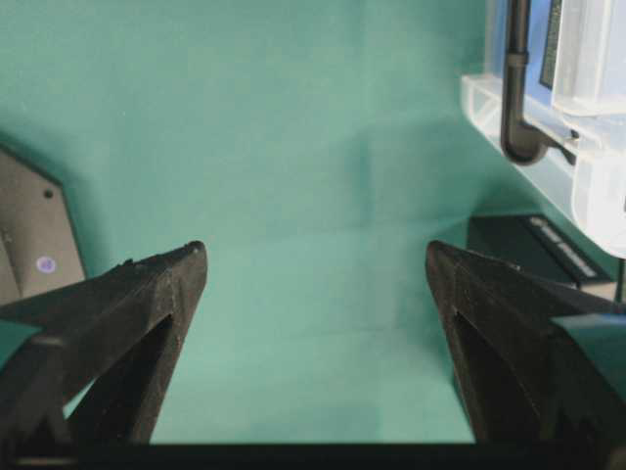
What distance is the spot at <302, 251> from the camera at? Answer in a sentence.
Answer: The distance between the lens and the spot at <302, 251> is 41.0 cm.
Estimate depth: the spot at <538, 225>. Answer in a sentence.
Answer: The spot at <538, 225> lies at roughly 39.9 cm from the camera.
Please compute the straight-line distance between the spot at <538, 225> and the spot at <605, 408>. Answer in a sentence.
Answer: The distance from the spot at <538, 225> to the spot at <605, 408> is 33.1 cm.
Tell me the distance from the camera to the spot at <605, 408>. Answer in a sentence.
Answer: The picture puts the spot at <605, 408> at a depth of 8.8 cm.
Which is farther from the spot the photo was taken from, the spot at <515, 23> or the spot at <305, 256>? Answer in a sentence.
Answer: Of the spot at <515, 23> and the spot at <305, 256>, the camera is farther from the spot at <305, 256>.
